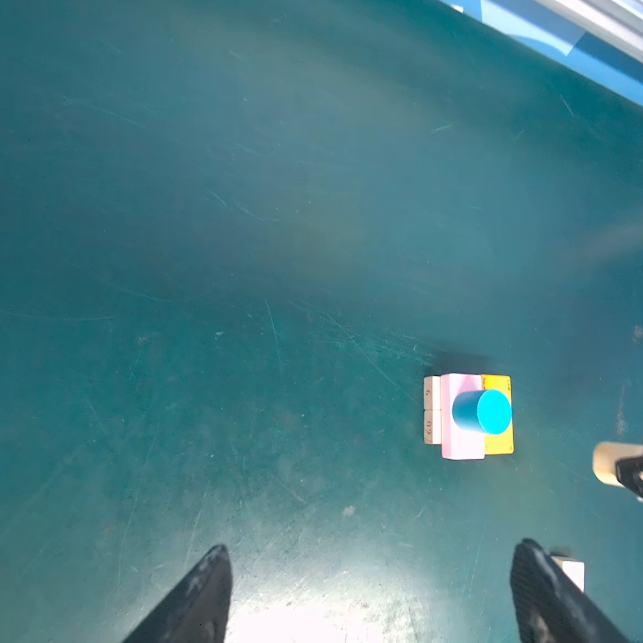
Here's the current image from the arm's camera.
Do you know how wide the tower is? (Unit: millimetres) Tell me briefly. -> Best guess: 66 millimeters.
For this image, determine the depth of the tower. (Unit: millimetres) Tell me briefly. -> The tower sits about 261 millimeters away.
